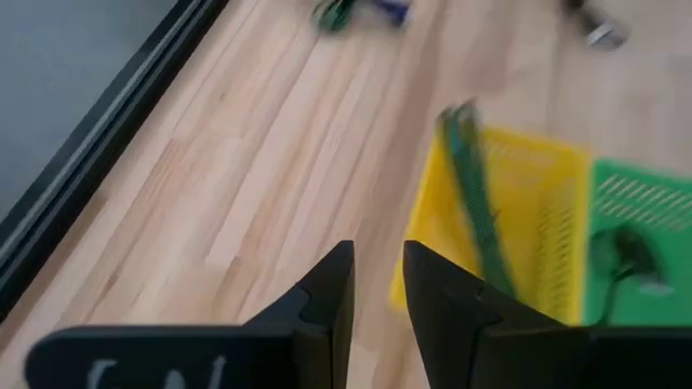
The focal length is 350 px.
Should a rope on the yellow basket at pixel column 536, row 168 be pulled rightwards to centre it in the frame? -> no
In standard image coordinates, is the x value of the yellow basket at pixel column 536, row 168 less than half the image width? -> no
